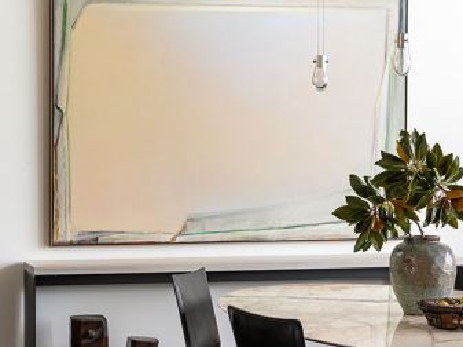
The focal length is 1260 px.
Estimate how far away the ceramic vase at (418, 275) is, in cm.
439.8
